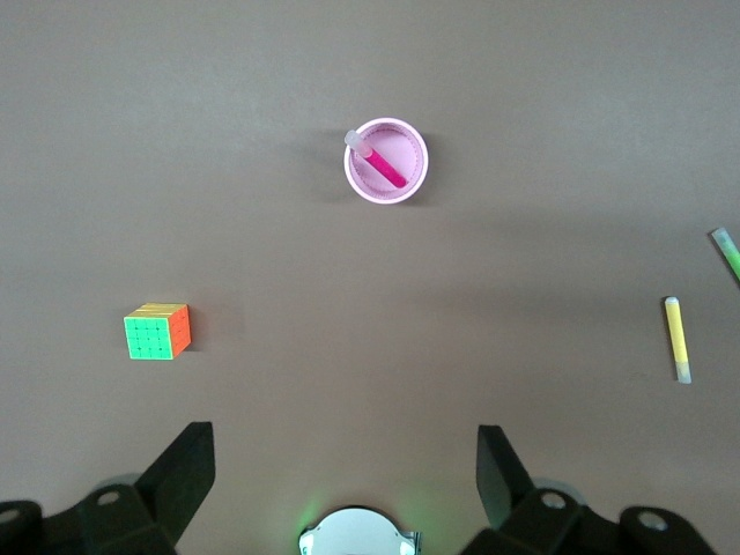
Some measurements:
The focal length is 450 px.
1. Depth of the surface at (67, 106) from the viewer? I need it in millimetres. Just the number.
565
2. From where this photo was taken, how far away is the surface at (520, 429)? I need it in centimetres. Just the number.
66.8
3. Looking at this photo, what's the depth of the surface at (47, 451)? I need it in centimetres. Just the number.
70.9
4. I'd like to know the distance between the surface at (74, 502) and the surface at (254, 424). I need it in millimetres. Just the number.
350
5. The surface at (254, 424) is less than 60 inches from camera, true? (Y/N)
Y
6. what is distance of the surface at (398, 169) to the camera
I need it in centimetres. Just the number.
56.7
